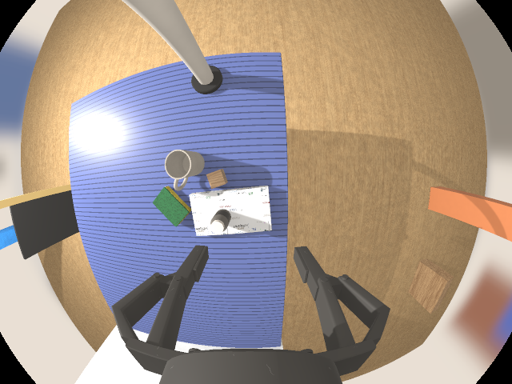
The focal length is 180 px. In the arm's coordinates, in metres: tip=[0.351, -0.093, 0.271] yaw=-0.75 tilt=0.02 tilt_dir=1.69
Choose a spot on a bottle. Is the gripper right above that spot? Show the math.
Bottle: at (220, 221)
Spot straight below the gripper: (253, 191)
Gap right in the image ≈ -0.073 m
Gap up in the image ≈ -0.056 m
Image right, in the arm's axes = (cos(yaw), sin(yaw)) = (cos(-0.75), sin(-0.75)) = (0.732, -0.682)
Image up, in the arm's axes = (-sin(yaw), cos(yaw)) = (0.682, 0.732)
Move = gap right × image right + gap up × image up = -0.073 × (0.732, -0.682) + (-0.056) × (0.682, 0.732) = (-0.092, 0.009) m
Target = tip + move = (0.351, -0.093) + (-0.092, 0.009) = (0.259, -0.084) m
Length of the move = √((-0.092)² + 0.009²) = 0.092 m
Lined up (within 0.02 m)? 0.092 ≥ 0.02, so no
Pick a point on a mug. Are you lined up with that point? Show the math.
Mug: at (182, 166)
Spot straight below the gripper: (253, 191)
Gap right in the image ≈ -0.201 m
Gap up in the image ≈ 0.066 m
Image right, in the arm's axes = (cos(yaw), sin(yaw)) = (cos(-0.75), sin(-0.75)) = (0.732, -0.682)
Image up, in the arm's axes = (-sin(yaw), cos(yaw)) = (0.682, 0.732)
Move = gap right × image right + gap up × image up = -0.201 × (0.732, -0.682) + 0.066 × (0.682, 0.732) = (-0.102, 0.185) m
Target = tip + move = (0.351, -0.093) + (-0.102, 0.185) = (0.249, 0.092) m
Length of the move = √((-0.102)² + 0.185²) = 0.211 m
Lined up (within 0.02 m)? 0.211 ≥ 0.02, so no
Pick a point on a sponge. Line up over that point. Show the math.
Sponge: at (171, 206)
Spot straight below the gripper: (253, 191)
Gap right in the image ≈ -0.232 m
Gap up in the image ≈ -0.046 m
Image right, in the arm's axes = (cos(yaw), sin(yaw)) = (cos(-0.75), sin(-0.75)) = (0.732, -0.682)
Image up, in the arm's axes = (-sin(yaw), cos(yaw)) = (0.682, 0.732)
Move = gap right × image right + gap up × image up = -0.232 × (0.732, -0.682) + (-0.046) × (0.682, 0.732) = (-0.201, 0.125) m
Target = tip + move = (0.351, -0.093) + (-0.201, 0.125) = (0.150, 0.032) m
Length of the move = √((-0.201)² + 0.125²) = 0.237 m
Lined up before moving (within 0.02 m)? 0.237 ≥ 0.02, so no
